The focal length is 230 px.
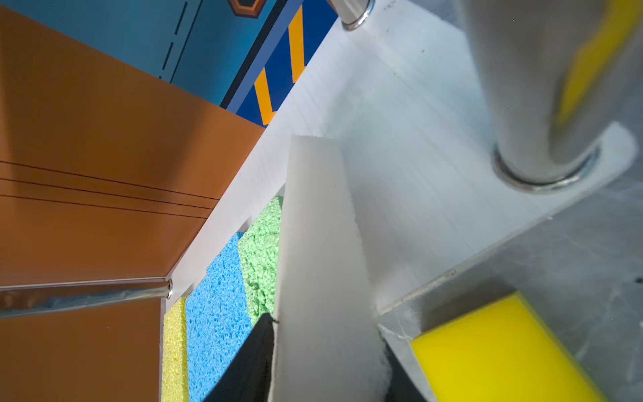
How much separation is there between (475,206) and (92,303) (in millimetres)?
462

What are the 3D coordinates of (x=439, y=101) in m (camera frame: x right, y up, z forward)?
(0.069, 0.048, 0.123)

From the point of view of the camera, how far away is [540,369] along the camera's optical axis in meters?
0.107

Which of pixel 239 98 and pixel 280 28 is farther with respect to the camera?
pixel 239 98

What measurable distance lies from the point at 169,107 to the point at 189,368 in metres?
0.309

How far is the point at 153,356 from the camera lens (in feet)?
1.957

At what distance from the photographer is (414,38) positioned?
14.0cm

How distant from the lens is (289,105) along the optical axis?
22.5 centimetres

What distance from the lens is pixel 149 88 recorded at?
0.939ft

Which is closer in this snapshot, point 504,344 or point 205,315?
point 504,344

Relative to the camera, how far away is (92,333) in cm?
55.3

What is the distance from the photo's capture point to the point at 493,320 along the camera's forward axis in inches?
4.80

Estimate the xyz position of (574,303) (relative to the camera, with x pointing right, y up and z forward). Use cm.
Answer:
(14.0, -5.4, 12.1)

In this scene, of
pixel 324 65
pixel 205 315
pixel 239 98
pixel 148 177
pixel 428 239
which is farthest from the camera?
pixel 148 177

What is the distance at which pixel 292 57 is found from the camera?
0.314 m

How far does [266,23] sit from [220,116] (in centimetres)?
14.0

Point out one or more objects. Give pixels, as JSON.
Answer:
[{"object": "smooth pale sponge", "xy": [320, 260]}]

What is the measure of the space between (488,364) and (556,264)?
0.066 meters
